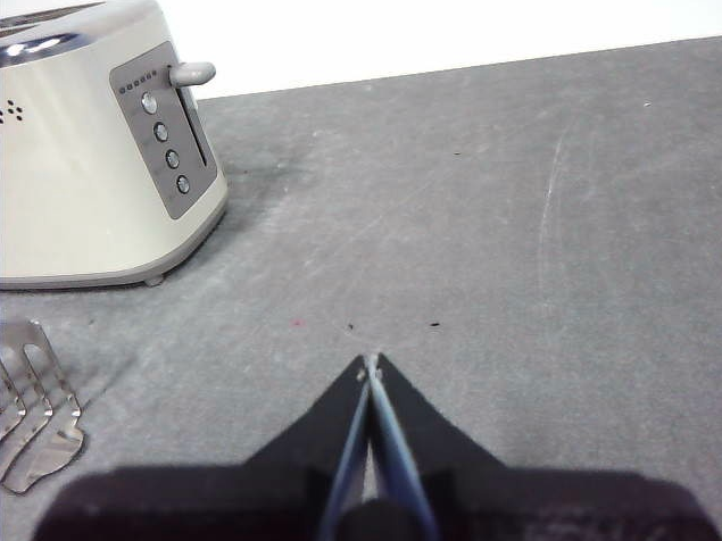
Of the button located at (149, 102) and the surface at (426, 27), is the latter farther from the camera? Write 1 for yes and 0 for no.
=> 1
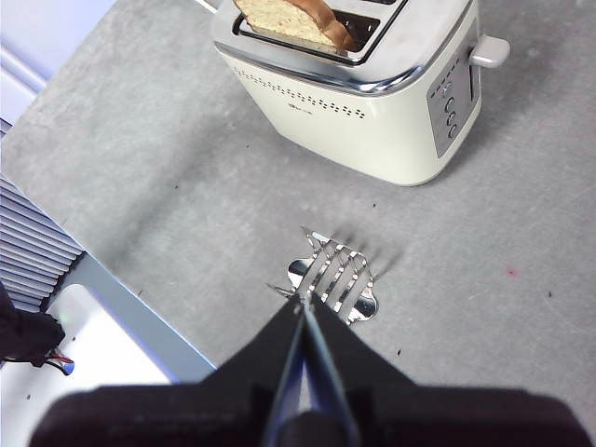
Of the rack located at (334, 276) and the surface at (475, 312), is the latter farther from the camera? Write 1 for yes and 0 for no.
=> 0
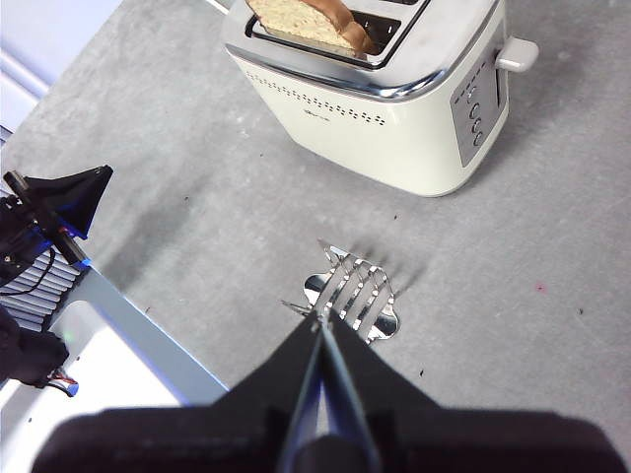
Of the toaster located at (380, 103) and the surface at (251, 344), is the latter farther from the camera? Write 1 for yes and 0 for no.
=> 1
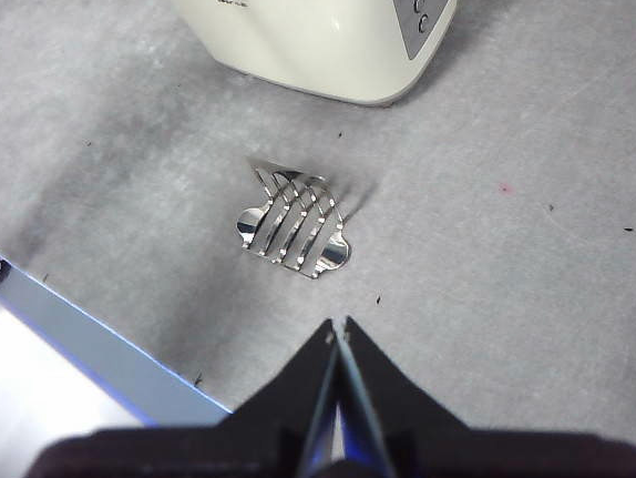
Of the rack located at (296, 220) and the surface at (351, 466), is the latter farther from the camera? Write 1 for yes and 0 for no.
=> 0
